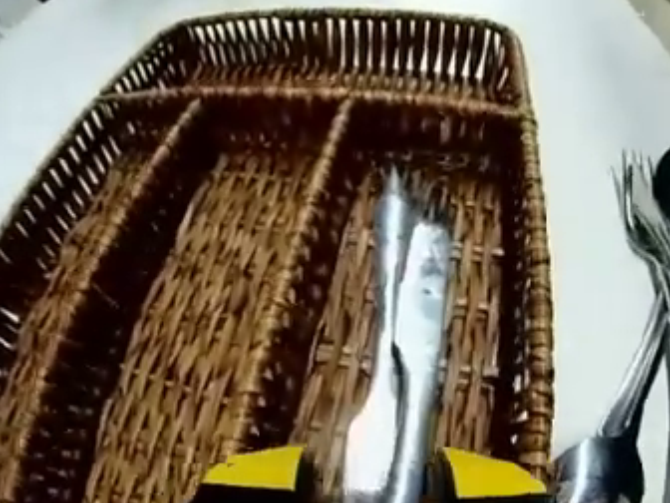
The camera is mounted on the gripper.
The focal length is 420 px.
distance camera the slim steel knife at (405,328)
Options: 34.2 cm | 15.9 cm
15.9 cm
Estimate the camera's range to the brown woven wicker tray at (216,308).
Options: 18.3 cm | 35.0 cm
18.3 cm
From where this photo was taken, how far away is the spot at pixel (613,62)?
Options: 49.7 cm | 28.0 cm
28.0 cm
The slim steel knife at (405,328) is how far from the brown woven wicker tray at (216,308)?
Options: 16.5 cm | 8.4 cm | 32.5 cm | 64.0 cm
8.4 cm
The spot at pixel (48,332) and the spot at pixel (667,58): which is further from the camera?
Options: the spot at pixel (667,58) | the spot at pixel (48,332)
the spot at pixel (667,58)
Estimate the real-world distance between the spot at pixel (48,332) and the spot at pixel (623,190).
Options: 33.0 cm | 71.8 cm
33.0 cm
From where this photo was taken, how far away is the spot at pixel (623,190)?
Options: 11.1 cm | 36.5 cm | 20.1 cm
20.1 cm
